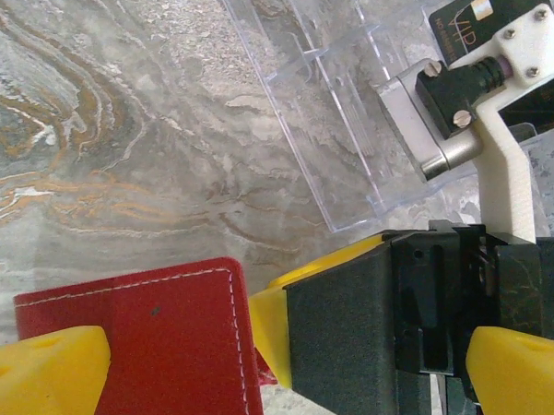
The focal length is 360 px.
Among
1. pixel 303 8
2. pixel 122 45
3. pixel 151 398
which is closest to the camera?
pixel 151 398

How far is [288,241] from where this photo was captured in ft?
0.65

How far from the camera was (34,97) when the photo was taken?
138 millimetres

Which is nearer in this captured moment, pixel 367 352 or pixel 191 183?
pixel 367 352

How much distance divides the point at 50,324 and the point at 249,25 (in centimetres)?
18.7

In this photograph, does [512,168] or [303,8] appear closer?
[512,168]

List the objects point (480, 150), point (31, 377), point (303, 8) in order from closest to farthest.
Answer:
point (31, 377) → point (480, 150) → point (303, 8)

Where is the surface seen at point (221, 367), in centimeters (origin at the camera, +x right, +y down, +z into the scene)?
(-1.6, 4.7, 10.6)

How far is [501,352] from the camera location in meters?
0.08

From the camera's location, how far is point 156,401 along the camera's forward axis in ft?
0.32

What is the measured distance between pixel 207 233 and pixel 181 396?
0.08 meters

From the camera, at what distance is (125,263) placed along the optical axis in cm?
14.5

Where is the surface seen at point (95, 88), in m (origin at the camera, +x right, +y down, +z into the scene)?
(-0.076, -0.050, 0.153)

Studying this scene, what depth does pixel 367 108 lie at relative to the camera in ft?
0.89

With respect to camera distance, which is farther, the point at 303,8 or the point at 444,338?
the point at 303,8

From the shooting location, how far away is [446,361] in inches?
4.23

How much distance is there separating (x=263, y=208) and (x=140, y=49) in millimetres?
96

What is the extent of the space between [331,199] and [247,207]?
6.3cm

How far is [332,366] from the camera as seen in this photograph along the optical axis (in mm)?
116

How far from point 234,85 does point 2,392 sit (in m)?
0.17

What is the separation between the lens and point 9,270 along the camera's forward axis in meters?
0.12

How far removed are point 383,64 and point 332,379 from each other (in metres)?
0.26

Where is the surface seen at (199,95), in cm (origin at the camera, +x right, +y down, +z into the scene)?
(-3.9, -5.6, 18.3)
